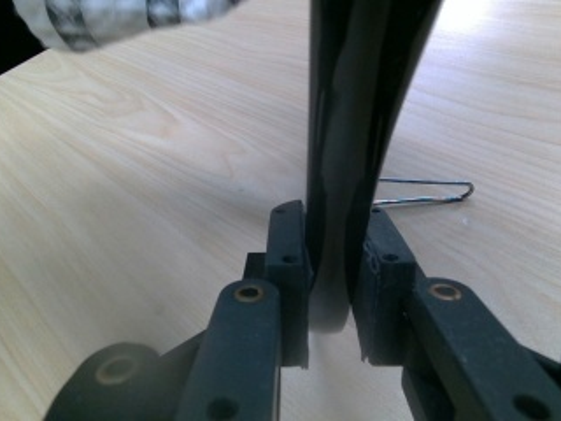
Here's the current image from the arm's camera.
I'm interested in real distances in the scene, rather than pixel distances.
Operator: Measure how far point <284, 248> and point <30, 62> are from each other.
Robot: 49.4cm
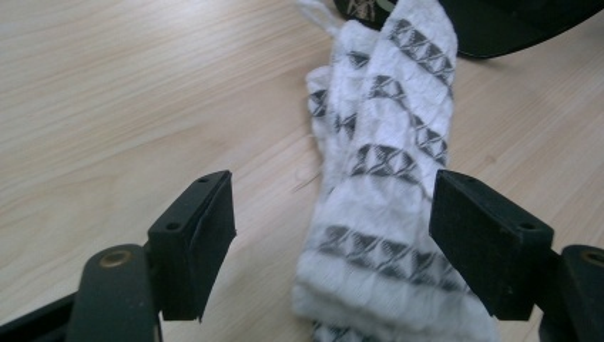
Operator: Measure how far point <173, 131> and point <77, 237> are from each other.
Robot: 6.4cm
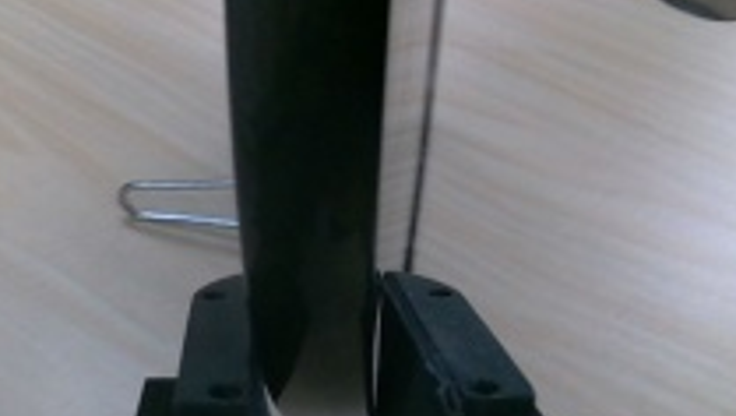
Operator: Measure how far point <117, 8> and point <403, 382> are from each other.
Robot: 24.0cm
